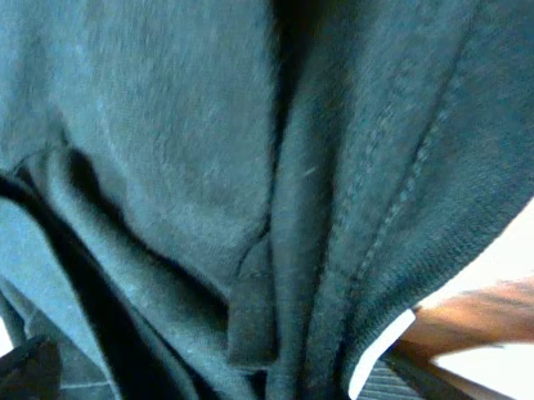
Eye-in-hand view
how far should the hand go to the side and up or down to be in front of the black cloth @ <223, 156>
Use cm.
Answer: Move the gripper 0.4 cm right and 4.1 cm up.
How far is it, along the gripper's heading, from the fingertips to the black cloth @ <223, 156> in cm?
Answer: Around 2.1 cm to go.
